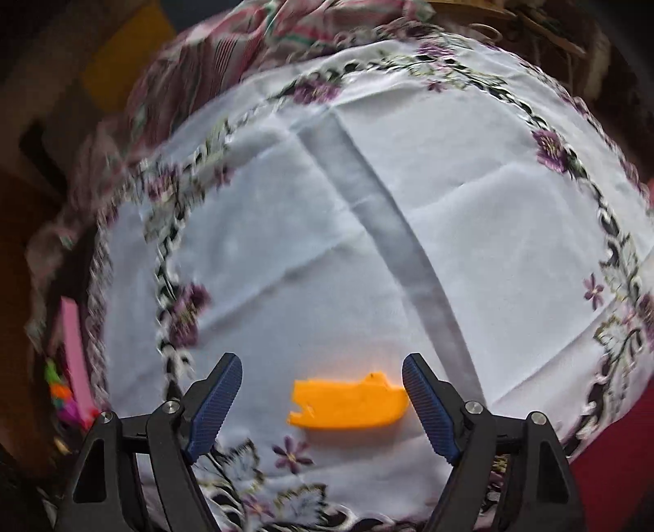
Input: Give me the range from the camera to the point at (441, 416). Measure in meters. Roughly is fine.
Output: 0.07 m.
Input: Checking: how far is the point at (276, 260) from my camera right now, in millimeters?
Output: 189 mm.
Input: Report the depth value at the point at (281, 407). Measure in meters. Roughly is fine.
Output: 0.16 m.
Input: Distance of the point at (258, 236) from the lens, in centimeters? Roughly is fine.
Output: 20 cm.
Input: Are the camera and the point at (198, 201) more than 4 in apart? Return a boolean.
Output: True
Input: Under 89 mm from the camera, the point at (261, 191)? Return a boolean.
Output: False
